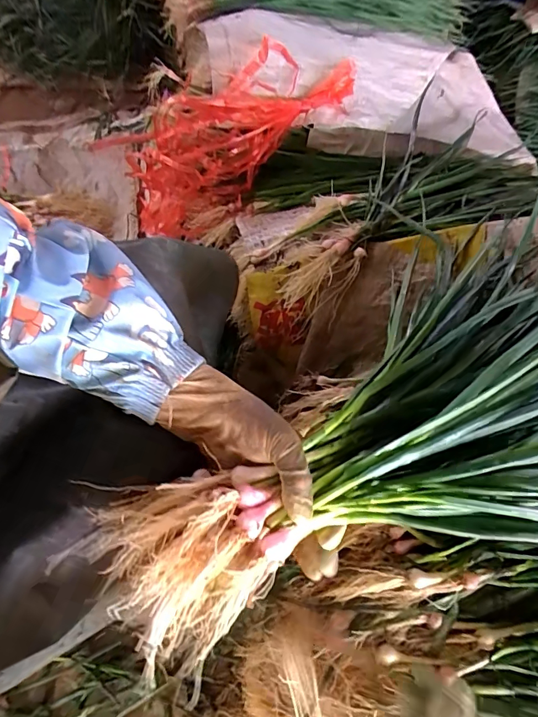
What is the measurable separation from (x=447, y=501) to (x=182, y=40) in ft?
2.982

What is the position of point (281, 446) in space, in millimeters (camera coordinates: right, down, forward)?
(9, 60, 297)

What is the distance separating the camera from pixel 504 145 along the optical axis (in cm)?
91.4

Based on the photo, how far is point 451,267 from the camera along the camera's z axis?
0.544 metres

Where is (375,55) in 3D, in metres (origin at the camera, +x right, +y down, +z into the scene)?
(0.189, -0.536, 0.764)

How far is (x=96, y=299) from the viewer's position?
32.4 cm

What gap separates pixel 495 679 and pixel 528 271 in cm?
42.1

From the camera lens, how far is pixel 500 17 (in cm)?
111.1

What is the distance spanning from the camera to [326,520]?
0.984 ft

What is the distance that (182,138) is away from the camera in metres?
0.740

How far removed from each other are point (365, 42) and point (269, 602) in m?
0.889

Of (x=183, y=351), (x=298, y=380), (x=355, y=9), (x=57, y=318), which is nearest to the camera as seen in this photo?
(x=57, y=318)

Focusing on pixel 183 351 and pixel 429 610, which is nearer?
pixel 183 351

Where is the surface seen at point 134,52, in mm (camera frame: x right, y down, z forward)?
(-313, -713, 1006)

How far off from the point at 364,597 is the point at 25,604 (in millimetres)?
277

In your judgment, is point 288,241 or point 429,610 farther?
point 288,241

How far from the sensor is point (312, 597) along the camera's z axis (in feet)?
1.338

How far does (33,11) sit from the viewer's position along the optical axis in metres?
0.949

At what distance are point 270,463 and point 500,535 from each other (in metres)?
0.176

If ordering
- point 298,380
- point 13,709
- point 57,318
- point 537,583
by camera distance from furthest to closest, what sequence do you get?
point 13,709
point 298,380
point 537,583
point 57,318

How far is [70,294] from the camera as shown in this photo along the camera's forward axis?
30.8 cm

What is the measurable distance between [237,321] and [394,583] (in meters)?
0.434

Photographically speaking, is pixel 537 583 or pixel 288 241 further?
pixel 288 241
